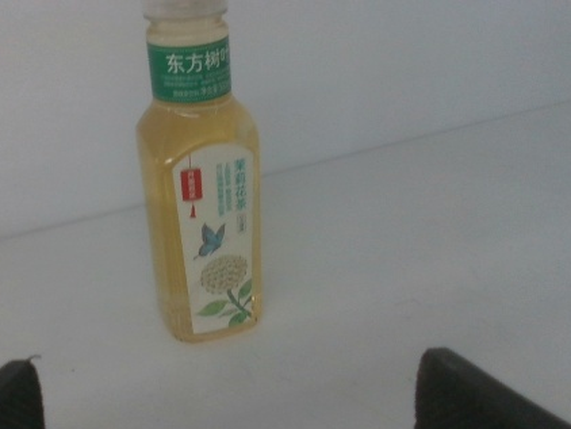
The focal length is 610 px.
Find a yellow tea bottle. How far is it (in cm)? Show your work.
Position in the image: (196, 126)
Edge pixels: (142, 173), (259, 160)
Size in the image = sqrt((259 - 142)^2 + (173 - 160)^2) = 118 px
Physical size ≈ 6.2 cm
Distance = focal length * physical size / size in the image = 610 * 6.2 / 118 = 32.1 cm
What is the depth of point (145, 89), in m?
0.472
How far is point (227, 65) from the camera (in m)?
0.301
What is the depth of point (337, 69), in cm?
52.5
